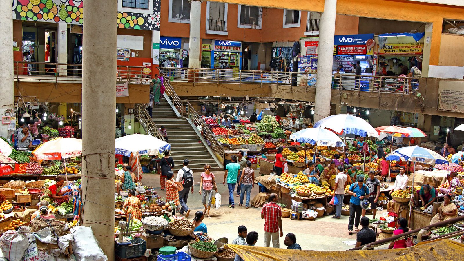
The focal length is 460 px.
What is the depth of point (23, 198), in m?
10.891
